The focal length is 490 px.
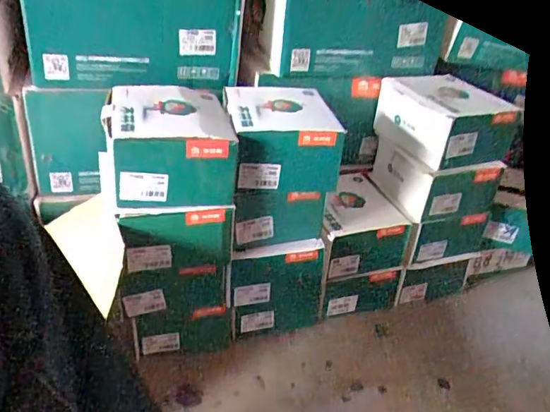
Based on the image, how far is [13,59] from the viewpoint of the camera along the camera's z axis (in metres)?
0.715

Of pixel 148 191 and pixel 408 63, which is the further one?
pixel 408 63

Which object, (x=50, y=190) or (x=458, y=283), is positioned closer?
(x=50, y=190)

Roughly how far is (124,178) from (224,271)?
230 mm

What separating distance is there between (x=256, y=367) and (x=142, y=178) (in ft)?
1.352

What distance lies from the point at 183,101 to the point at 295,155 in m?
0.181

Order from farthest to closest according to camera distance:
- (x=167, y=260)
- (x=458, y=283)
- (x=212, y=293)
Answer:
(x=458, y=283) → (x=212, y=293) → (x=167, y=260)

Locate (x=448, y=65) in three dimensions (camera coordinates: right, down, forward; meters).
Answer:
(0.370, -0.298, 1.038)

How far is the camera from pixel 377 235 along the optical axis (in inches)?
34.03

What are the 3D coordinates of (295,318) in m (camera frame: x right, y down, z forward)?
(0.036, 0.201, 0.869)

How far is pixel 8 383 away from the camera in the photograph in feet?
1.276

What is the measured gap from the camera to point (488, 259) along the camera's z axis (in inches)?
40.55

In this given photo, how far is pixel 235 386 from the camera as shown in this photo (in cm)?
83.5

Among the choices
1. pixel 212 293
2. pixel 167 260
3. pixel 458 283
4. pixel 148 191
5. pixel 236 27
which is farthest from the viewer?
pixel 458 283

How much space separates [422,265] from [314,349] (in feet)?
0.899

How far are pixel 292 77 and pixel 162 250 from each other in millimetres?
429

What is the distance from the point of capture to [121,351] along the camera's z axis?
0.489m

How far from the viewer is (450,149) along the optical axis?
0.844 meters

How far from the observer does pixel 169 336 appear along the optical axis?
0.808 meters

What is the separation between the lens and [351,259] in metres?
0.869

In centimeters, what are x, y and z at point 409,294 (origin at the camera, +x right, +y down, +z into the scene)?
(27.0, 17.7, 97.5)

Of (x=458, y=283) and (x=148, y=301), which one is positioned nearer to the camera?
(x=148, y=301)

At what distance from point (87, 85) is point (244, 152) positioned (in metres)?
0.297
